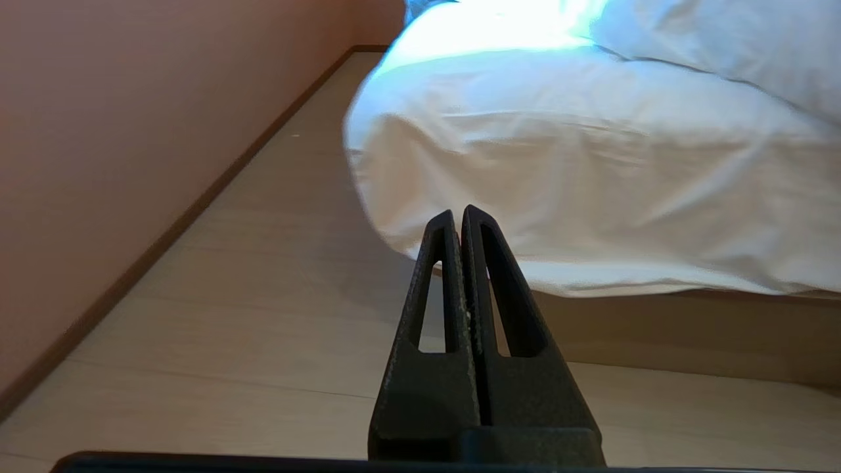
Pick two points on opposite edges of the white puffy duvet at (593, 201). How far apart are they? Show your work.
Actual size ≈ 34.1 cm
Opposite edges: (569, 296), (631, 61)
Size in the image = √((631 − 569)² + (296 − 61)²) = 243 px
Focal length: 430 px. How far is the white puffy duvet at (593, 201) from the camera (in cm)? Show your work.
Depth = focal length × actual size / size in the image = 430 × 34.1 / 243 = 60.3 cm
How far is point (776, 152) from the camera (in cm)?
50.7
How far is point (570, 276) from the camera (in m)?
0.630
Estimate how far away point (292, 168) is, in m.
1.522
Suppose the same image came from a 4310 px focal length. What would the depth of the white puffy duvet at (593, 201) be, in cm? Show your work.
Depth = focal length × actual size / size in the image = 4310 × 34.1 / 243 = 604.8 cm
